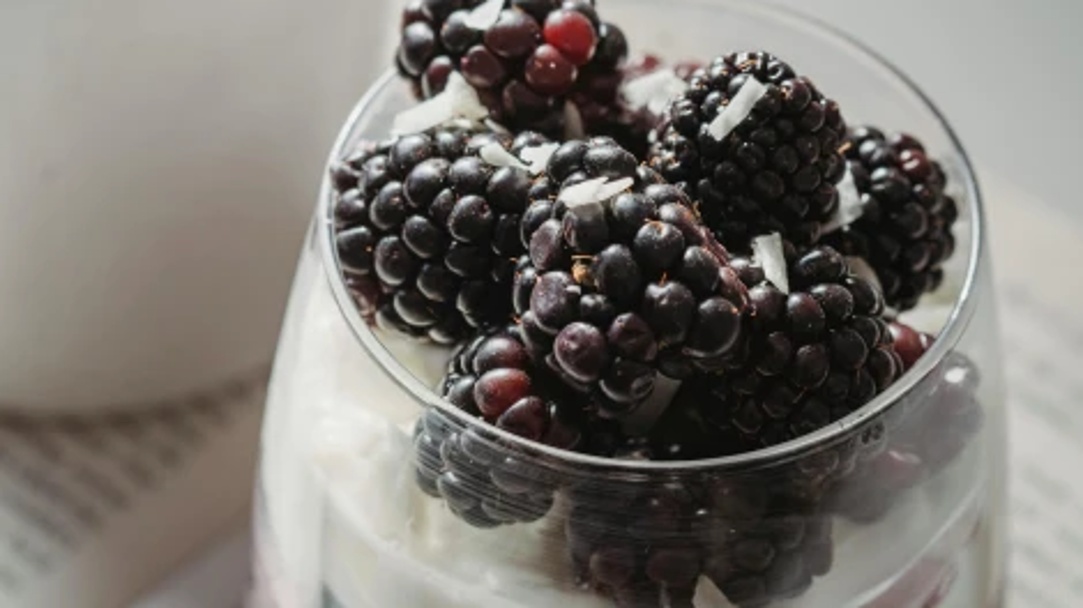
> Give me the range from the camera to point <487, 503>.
Approximately 41.8 centimetres.
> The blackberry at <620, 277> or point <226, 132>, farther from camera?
Point <226, 132>.
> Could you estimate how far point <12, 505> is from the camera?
Approximately 55.7 centimetres.
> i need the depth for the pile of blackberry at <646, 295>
Approximately 40.0 centimetres.
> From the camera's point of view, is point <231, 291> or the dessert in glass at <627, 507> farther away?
Point <231, 291>.
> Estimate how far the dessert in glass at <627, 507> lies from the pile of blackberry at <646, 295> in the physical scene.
Approximately 2.6 centimetres.
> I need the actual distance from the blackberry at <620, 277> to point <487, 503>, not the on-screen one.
Approximately 3.3 centimetres.
